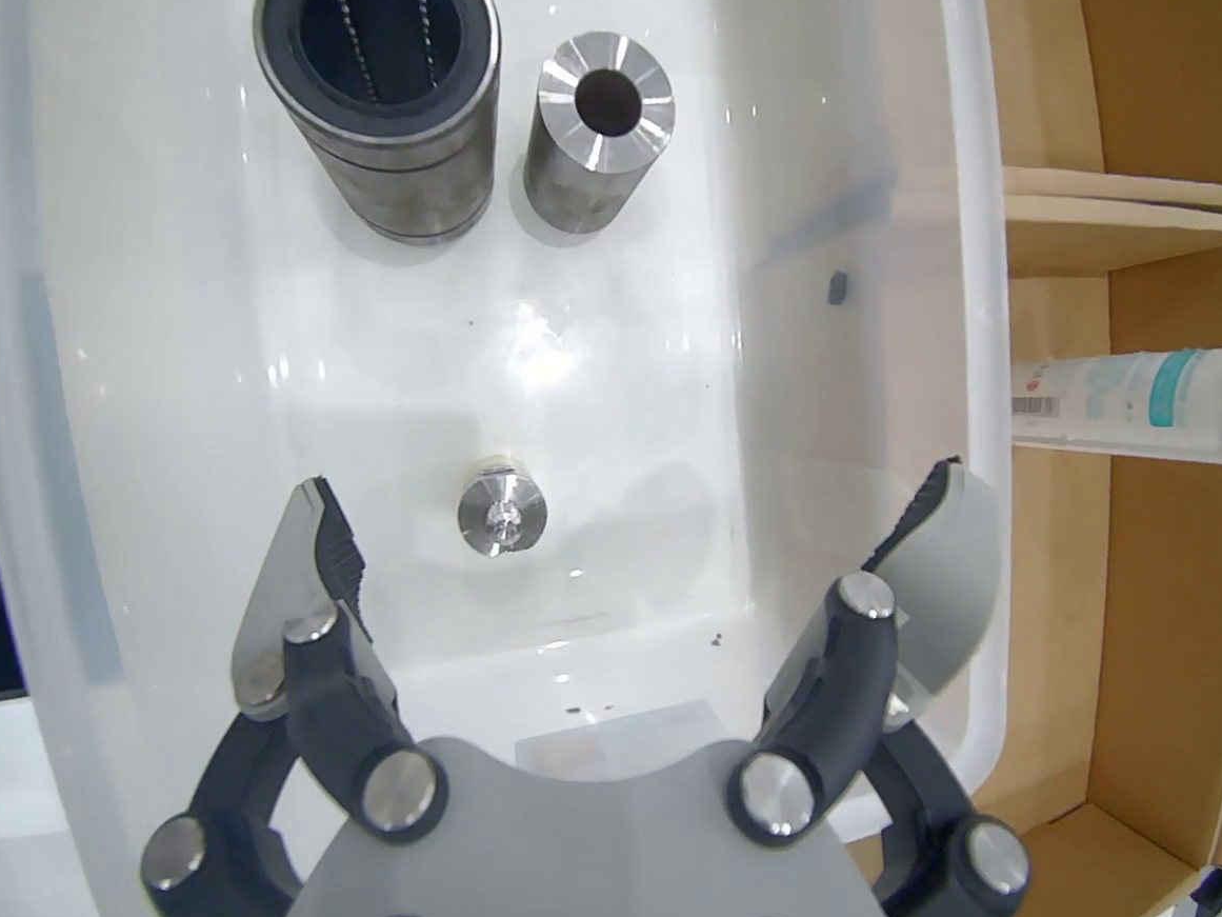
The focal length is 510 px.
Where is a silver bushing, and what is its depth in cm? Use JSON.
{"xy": [599, 125], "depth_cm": 14.6}
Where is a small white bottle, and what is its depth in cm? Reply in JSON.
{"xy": [1144, 405], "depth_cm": 16.7}
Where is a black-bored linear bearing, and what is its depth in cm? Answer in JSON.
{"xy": [381, 68], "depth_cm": 13.6}
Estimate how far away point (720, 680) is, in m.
0.217
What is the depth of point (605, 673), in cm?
20.4
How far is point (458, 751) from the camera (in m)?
0.061
